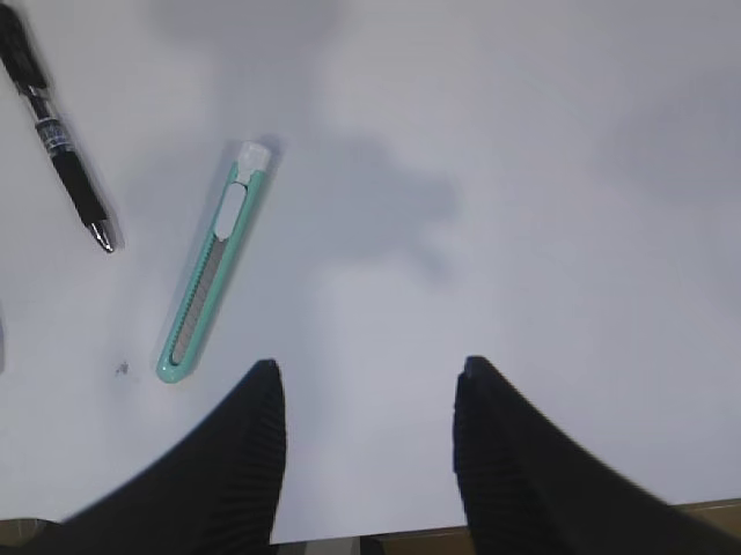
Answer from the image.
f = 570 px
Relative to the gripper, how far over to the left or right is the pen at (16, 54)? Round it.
17 centimeters left or so.

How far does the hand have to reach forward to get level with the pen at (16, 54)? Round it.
Roughly 21 centimeters.

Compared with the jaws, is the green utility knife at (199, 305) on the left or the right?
left

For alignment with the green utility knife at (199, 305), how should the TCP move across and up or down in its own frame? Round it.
Move 8 centimeters left and 7 centimeters down.

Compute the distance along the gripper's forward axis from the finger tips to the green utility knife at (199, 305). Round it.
15 centimeters along the approach axis.

